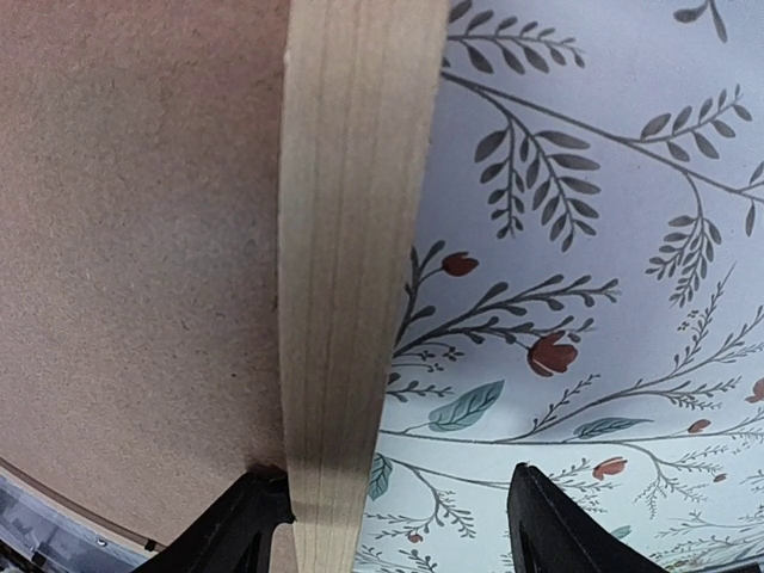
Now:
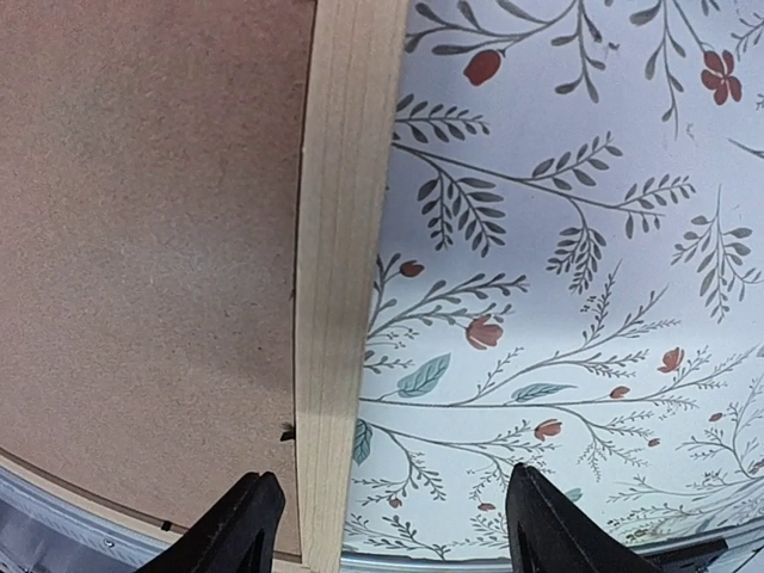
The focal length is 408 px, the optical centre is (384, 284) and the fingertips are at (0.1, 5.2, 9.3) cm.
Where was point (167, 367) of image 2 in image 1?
[122, 386]
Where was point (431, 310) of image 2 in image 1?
[483, 324]
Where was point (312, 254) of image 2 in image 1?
[302, 244]
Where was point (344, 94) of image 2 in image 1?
out of view
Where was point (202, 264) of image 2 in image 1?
[146, 253]
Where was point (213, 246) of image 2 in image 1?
[157, 226]
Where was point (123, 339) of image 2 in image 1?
[69, 347]
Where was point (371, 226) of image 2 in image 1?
[406, 195]
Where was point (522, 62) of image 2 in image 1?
out of view
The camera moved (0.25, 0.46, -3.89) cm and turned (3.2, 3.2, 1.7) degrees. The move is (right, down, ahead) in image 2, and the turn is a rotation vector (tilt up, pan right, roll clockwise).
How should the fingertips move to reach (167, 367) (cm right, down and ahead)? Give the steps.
In image 1: (122, 386)
Lens distortion: too large to triangulate
Depth by eye ≈ 11.7 cm
Right of the camera ≈ -7.0 cm
Down from the camera ≈ 2.7 cm
From the fingertips = (right, down, depth) - fingertips = (-7.0, 2.7, 11.7) - (0.1, 5.2, 9.3) = (-7.1, -2.5, 2.4) cm
Between the fingers? no
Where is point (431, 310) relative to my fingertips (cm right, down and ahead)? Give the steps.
In image 1: (483, 324)
Lens distortion: small
Corrected for the turn = (483, 324) rotated by (-3.2, -3.2, -1.7) degrees = (461, 344)
Parallax in y = 344 - 310 = 34 px
Pixels from centre = 344 - 284 = 60 px
Depth = (focal length · move down - pixels from centre · move ahead) / parallax = (408 · 0.46 - 60 · (-3.89)) / 34 = (187.68 - (-233.4)) / 34 = 421.08 / 34 = 12.4 cm
Right of the camera = (x - centre x) · depth / focal length = (431 - 384) · 12.4 / 408 = 1.4 cm
Down from the camera = (y - centre y) · depth / focal length = (310 - 284) · 12.4 / 408 = 0.8 cm
From the fingertips = (right, down, depth) - fingertips = (1.4, 0.8, 12.4) - (0.1, 5.2, 9.3) = (1.3, -4.4, 3.1) cm
Between the fingers? no
